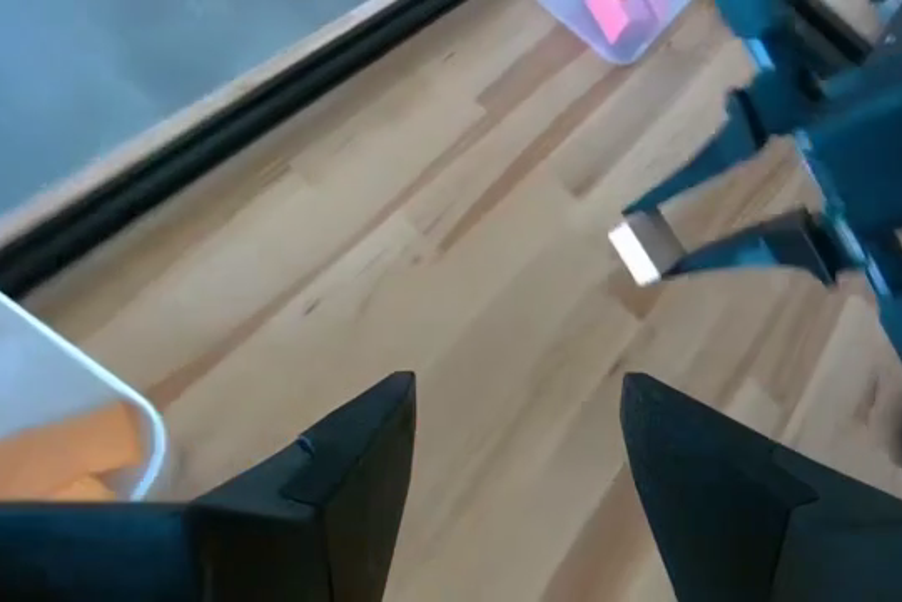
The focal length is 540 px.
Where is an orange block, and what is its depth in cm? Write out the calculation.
Position in the image: (76, 448)
Endpoints: (48, 425), (66, 483)
Apparent size = sqrt((66 - 48)^2 + (483 - 425)^2) = 61 px
Actual size: about 2.9 cm
Distance from the camera = focal length * actual size / apparent size = 540 * 2.9 / 61 = 25.7 cm
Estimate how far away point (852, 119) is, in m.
0.218
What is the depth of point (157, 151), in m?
0.319
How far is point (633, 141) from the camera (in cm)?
45.1
